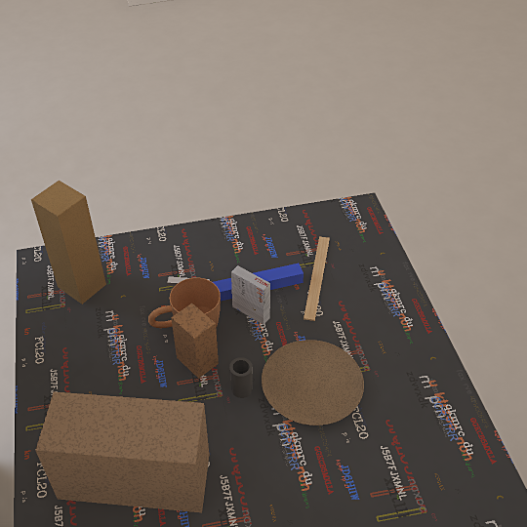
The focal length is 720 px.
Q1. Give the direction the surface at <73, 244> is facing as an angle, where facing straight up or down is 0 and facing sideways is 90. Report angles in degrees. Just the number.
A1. 90

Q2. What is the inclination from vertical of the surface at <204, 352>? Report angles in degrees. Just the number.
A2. 0

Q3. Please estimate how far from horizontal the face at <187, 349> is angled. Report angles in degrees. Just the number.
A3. 90

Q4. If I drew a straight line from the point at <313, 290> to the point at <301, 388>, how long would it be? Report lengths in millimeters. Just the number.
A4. 185

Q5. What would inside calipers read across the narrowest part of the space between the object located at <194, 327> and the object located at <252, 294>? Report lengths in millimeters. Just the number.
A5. 89

